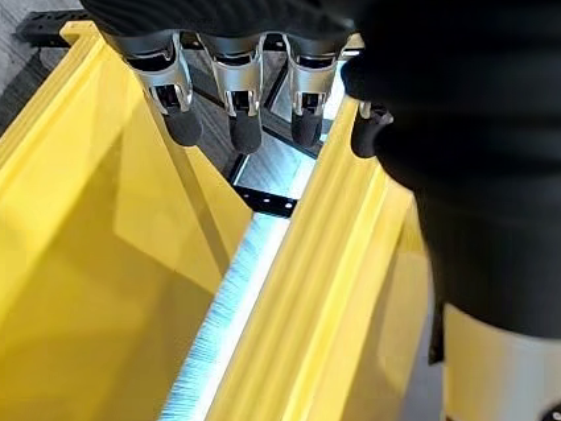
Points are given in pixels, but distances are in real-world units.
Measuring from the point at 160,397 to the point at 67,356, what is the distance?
0.204 m

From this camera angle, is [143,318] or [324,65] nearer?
[324,65]

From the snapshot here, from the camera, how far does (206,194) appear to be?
0.613 metres

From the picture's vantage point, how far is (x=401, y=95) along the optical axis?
0.190 ft

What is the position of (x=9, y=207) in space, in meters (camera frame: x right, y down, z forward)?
(-0.226, -0.002, 0.340)

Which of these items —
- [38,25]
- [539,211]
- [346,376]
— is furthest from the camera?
[38,25]

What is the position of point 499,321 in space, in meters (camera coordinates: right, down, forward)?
(0.032, 0.016, 0.061)

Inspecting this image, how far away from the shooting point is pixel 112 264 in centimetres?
45.7

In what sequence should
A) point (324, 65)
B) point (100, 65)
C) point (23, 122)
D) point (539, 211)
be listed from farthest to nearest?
point (100, 65), point (23, 122), point (324, 65), point (539, 211)

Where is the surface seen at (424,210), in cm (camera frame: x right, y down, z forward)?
(2.2, 0.0, 6.4)

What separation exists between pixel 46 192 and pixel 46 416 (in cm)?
22.6

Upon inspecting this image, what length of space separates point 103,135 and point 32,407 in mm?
273

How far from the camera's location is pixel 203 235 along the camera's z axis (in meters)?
0.622

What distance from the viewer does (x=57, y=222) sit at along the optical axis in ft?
1.258

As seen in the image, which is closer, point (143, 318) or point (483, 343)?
point (483, 343)

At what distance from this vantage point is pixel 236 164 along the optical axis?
2.770 feet

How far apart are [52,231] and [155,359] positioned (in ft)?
0.841

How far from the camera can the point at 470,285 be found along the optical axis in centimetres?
6.1

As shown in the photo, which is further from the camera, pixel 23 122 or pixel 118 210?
pixel 118 210

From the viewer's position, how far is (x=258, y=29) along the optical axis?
88mm

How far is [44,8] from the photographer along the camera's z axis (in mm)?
535

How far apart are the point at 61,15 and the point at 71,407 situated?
0.444m

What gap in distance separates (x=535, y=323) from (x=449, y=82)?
0.115 feet
